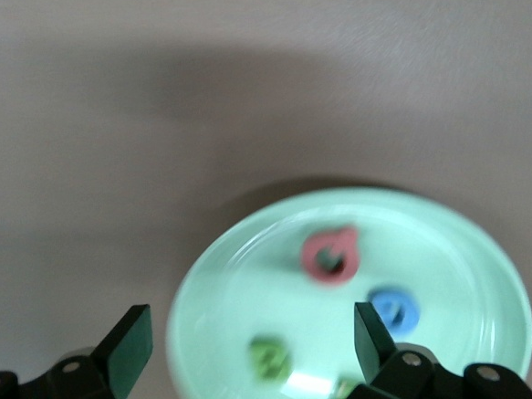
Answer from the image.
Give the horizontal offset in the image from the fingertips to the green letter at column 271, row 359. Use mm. 8 mm right
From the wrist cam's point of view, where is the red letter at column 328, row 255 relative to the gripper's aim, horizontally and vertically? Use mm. 42 mm right / 13 mm up
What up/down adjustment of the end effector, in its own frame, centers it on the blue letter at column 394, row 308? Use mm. 25 mm down
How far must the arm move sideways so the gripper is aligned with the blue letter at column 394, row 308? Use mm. 85 mm right
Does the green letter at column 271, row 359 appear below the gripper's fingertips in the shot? yes
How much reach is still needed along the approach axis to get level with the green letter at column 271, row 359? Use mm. 63 mm
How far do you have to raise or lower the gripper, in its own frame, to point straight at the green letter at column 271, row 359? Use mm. 66 mm down
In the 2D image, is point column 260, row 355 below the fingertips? yes
